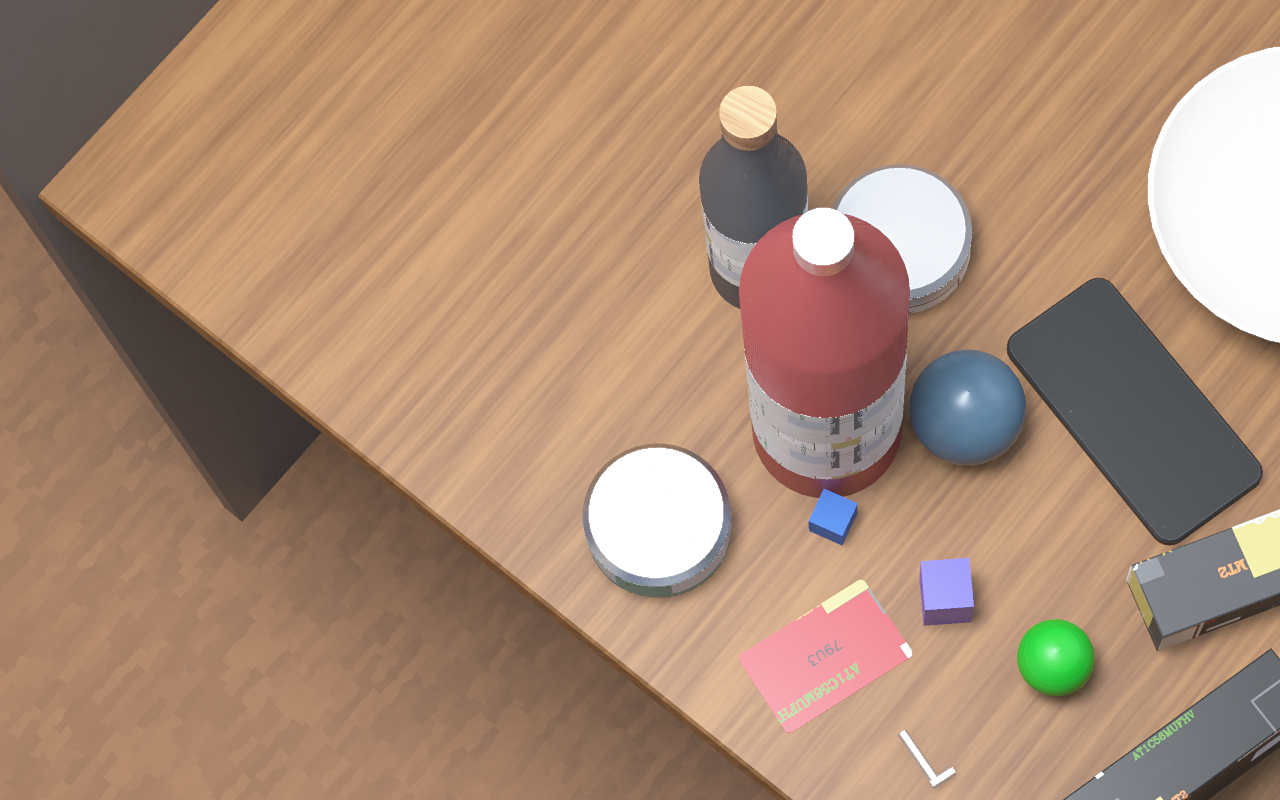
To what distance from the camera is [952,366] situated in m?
1.75

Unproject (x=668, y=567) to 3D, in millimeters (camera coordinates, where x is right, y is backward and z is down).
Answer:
(16, -1754, 95)

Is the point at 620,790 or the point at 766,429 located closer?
the point at 766,429

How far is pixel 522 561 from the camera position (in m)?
1.80

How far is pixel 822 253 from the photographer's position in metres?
1.51

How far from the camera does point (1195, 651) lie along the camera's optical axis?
1756mm

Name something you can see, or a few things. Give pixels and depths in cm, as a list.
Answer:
- block (946, 591): 173.8 cm
- ball (1055, 657): 171.6 cm

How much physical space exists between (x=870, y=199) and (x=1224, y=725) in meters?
0.38

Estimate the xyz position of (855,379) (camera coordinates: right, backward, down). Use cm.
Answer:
(11.1, -159.7, -1.1)

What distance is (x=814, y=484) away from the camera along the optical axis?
177.2cm

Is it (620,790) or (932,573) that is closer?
(932,573)

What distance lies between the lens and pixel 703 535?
1759 mm

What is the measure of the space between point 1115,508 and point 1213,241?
17.3cm

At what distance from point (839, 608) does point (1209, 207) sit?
32.7 cm

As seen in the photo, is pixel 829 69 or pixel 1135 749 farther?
pixel 829 69

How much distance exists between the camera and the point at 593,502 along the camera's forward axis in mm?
1769

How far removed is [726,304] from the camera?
1838 millimetres

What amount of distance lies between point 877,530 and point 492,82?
14.50 inches
